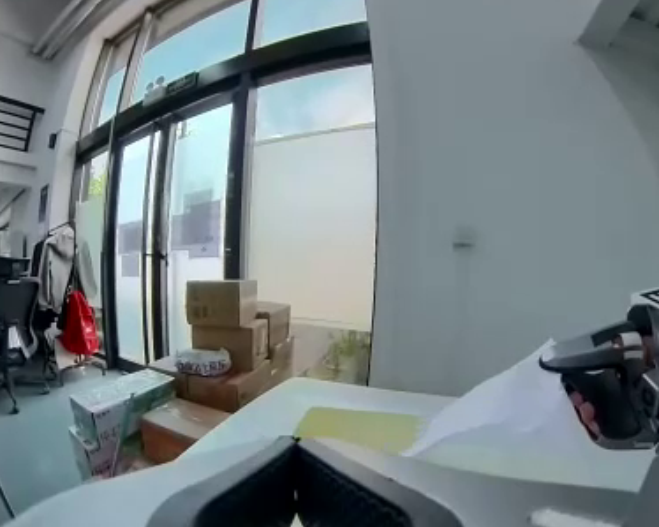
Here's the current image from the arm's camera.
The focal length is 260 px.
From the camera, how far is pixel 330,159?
Approx. 164.7 cm
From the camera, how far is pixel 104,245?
Approx. 205.8 cm
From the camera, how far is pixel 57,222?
Approx. 221.7 cm
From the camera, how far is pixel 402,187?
Approx. 121.0 cm
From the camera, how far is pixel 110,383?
Approx. 62.7 cm
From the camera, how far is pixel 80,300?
Approx. 170.7 cm
